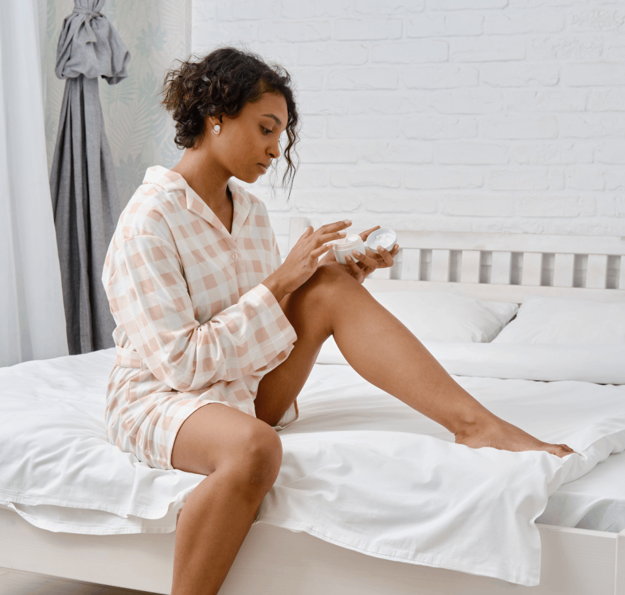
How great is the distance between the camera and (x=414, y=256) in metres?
2.33

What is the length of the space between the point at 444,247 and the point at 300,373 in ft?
4.08

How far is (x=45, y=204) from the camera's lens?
226 cm

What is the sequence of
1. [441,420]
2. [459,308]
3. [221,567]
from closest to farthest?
[221,567] → [441,420] → [459,308]

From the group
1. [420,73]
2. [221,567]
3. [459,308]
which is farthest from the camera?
[420,73]

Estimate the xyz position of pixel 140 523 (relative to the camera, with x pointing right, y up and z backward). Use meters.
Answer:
(-0.24, -0.31, -0.91)

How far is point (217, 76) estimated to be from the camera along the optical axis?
3.70 ft

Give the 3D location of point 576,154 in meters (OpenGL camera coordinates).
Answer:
(0.88, 0.48, -2.18)

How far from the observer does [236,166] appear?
1150 millimetres

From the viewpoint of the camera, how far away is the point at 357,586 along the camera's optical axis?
2.85ft

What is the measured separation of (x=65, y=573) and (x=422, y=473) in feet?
1.84

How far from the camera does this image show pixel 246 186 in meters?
2.56

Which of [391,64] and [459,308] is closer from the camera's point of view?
[459,308]

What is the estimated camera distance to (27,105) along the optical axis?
87.3 inches

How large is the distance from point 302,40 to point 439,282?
1.03m

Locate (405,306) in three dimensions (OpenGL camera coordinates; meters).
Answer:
(0.28, -0.03, -1.99)

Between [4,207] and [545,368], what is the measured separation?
1.72m

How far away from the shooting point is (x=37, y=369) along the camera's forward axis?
1542 millimetres

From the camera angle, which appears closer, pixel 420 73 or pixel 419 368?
pixel 419 368

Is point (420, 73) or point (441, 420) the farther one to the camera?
point (420, 73)

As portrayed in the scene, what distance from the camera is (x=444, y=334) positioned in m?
1.86

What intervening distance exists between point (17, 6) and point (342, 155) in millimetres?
1203

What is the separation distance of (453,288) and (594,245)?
0.47 m
